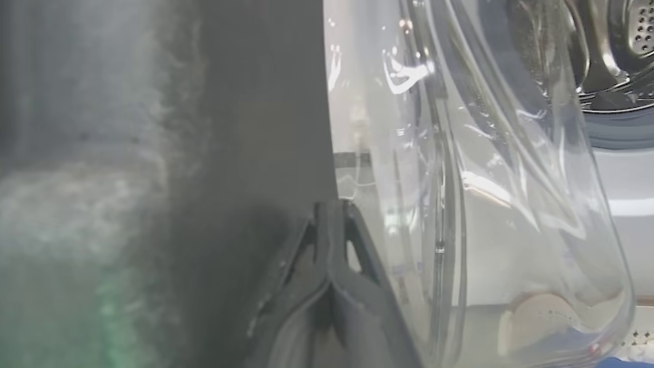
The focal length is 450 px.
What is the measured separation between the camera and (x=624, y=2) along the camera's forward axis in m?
0.725

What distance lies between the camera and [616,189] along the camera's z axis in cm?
51.0

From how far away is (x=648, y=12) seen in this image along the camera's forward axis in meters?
0.721

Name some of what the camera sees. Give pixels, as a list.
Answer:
- door [512, 184]

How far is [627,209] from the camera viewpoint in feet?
1.671
